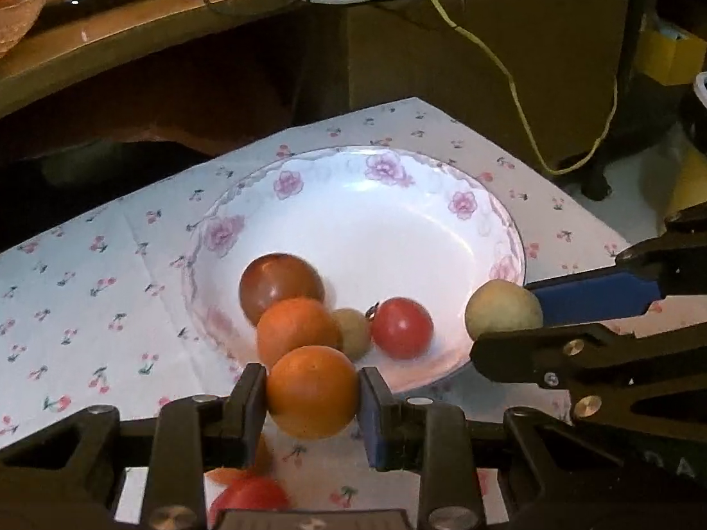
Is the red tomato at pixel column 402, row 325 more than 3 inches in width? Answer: no
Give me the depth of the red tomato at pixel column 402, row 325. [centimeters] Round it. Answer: 22 centimeters or so.
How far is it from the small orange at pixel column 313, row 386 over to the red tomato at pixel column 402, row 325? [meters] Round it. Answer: roughly 0.09 meters
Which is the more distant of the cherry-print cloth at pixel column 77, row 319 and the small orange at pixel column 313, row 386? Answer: That would be the cherry-print cloth.
